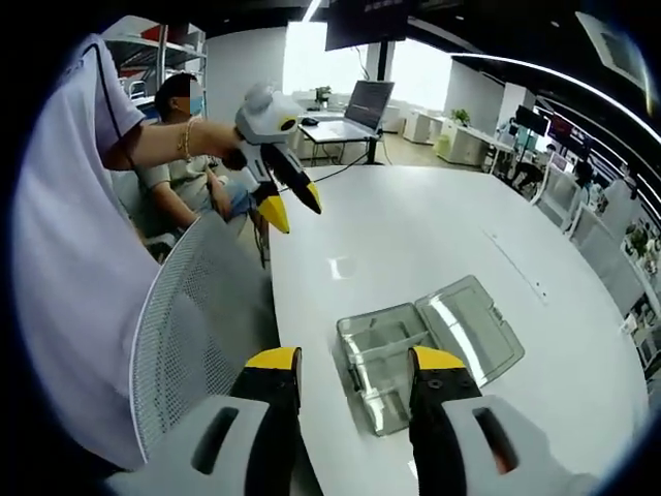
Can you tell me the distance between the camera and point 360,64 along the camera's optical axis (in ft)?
10.82

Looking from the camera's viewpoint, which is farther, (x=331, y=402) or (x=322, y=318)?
(x=322, y=318)

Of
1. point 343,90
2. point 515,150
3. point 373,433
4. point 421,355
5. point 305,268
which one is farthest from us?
point 343,90

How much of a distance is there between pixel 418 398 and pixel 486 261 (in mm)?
508

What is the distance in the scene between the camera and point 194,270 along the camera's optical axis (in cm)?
22.2

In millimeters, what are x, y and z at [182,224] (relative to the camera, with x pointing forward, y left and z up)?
(670, 644, 106)

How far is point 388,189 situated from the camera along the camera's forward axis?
2.208ft

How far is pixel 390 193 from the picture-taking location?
25.65 inches

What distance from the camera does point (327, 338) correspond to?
0.30 meters

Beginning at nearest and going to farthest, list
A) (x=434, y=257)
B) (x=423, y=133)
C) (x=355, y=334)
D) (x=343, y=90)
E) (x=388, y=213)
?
(x=355, y=334) < (x=434, y=257) < (x=388, y=213) < (x=343, y=90) < (x=423, y=133)

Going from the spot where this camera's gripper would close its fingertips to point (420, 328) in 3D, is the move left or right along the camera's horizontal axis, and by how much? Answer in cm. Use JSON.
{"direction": "right", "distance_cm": 9.2}

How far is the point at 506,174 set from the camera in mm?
3391

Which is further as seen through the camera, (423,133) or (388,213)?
(423,133)

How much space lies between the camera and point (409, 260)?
43.9cm

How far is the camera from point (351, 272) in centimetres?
40.3

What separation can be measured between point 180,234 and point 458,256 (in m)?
1.00

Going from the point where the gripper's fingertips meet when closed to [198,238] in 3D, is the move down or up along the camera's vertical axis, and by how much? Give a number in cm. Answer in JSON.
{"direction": "up", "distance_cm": 7.3}

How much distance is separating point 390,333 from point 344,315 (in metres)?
0.08

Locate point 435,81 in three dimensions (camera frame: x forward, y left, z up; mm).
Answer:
(3704, -2116, 4090)

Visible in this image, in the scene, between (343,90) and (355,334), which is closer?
(355,334)

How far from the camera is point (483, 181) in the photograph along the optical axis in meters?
0.92

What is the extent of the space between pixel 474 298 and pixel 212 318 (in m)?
0.37

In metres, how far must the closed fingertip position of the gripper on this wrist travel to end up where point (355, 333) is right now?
0.19

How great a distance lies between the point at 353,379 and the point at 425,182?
0.74m

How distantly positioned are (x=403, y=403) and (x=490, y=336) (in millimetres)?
154

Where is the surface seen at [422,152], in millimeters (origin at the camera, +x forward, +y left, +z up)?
(3802, -1499, 1960)

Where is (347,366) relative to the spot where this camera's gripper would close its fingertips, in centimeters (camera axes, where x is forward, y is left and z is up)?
(14.5, 1.0, -10.3)
